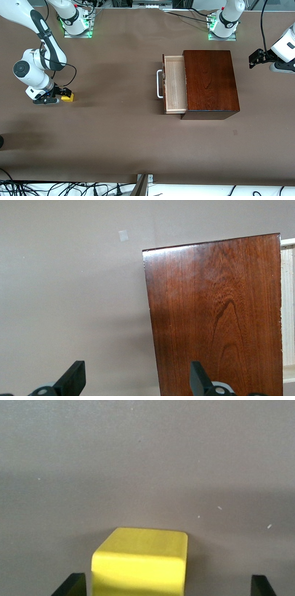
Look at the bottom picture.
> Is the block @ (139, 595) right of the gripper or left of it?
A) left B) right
A) left
